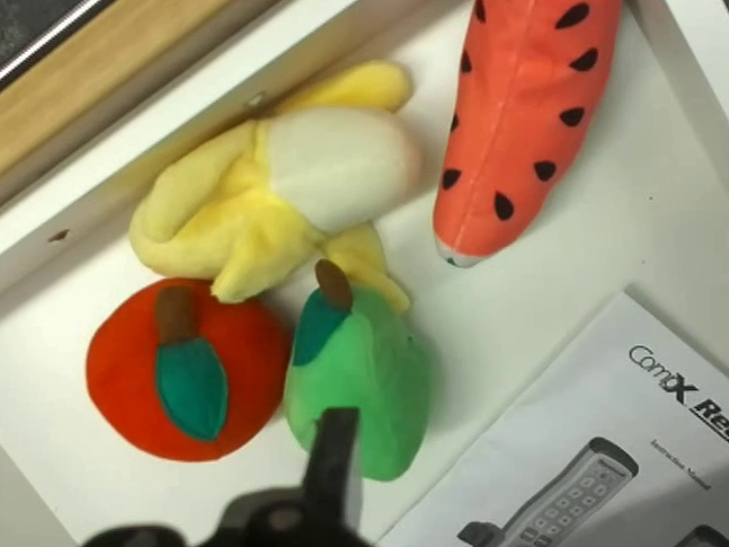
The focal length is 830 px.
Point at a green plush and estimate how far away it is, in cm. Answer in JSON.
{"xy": [358, 369], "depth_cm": 32.4}
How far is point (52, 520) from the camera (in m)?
0.448
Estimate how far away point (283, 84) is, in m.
0.297
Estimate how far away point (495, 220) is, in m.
0.311
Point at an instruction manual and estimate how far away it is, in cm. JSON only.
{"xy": [614, 512], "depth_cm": 38.5}
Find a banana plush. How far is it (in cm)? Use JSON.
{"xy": [274, 196], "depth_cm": 30.3}
